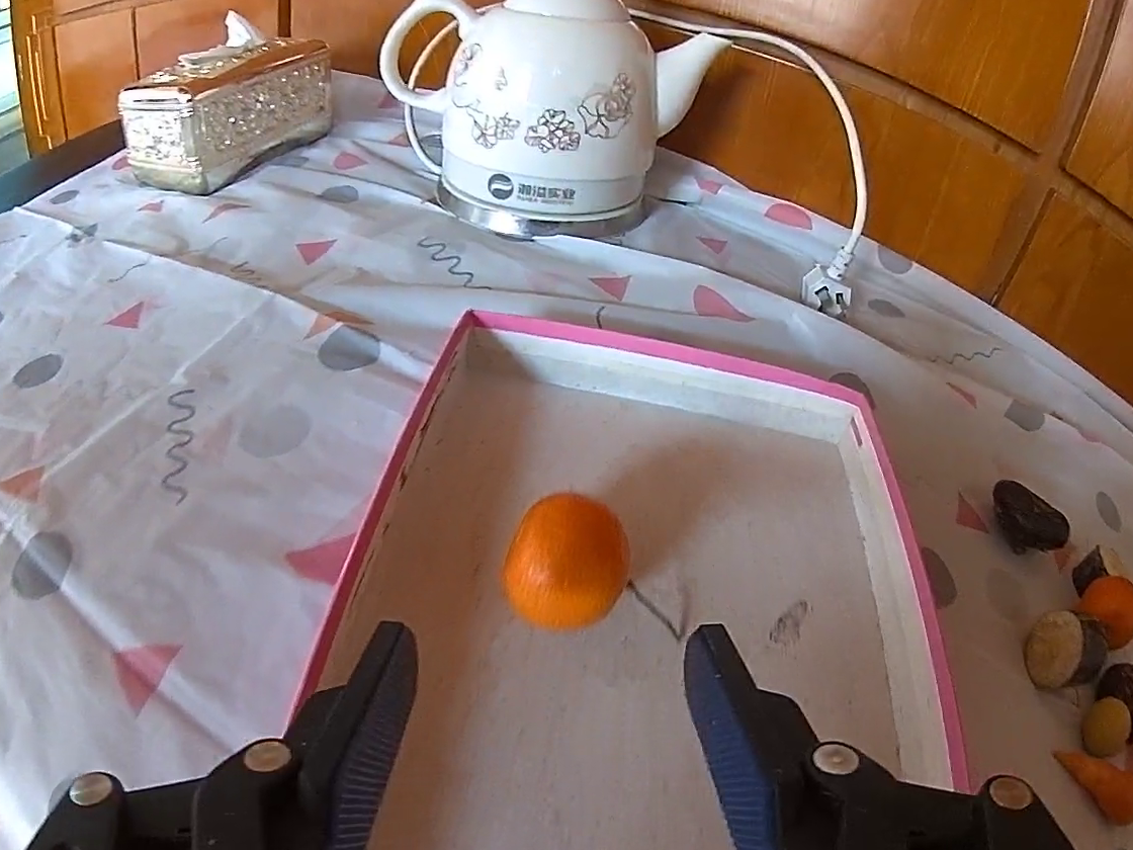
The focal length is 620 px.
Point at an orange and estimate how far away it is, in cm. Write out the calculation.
Location: (567, 563)
Opposite edges: (566, 492), (566, 631)
Span in the image = 631 - 492 = 139 px
Real span: about 4.0 cm
Depth = focal length * real span / span in the image = 620 * 4.0 / 139 = 17.8 cm
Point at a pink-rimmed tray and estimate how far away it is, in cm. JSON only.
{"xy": [901, 541], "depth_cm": 20.7}
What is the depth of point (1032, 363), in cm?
37.1
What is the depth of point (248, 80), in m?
0.382
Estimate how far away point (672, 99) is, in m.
0.354
